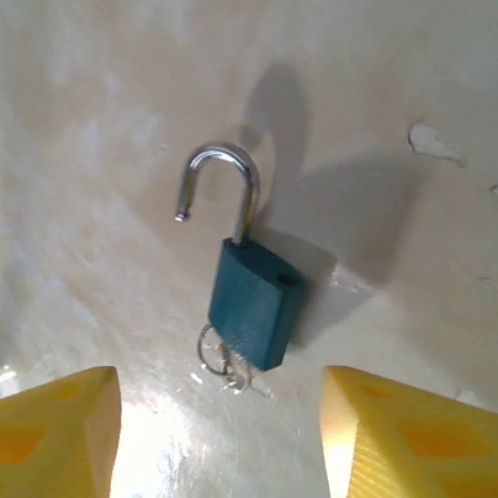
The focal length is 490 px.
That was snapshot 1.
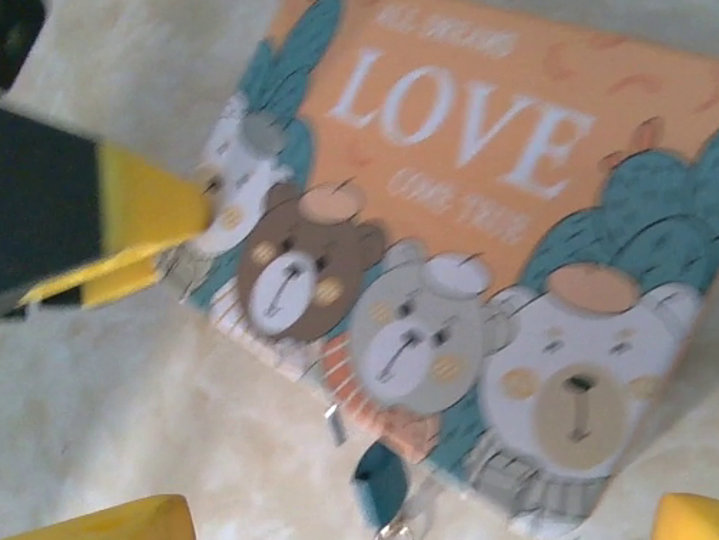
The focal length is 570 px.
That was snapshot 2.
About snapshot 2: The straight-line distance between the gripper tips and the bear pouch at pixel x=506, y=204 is 9 cm.
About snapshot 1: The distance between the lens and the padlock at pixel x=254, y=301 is 12 cm.
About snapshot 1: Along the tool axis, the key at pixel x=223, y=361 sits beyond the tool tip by 4 cm.
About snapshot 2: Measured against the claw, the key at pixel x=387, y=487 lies left.
